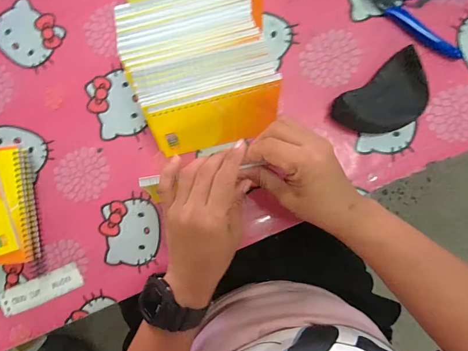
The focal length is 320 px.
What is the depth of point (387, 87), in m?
0.35
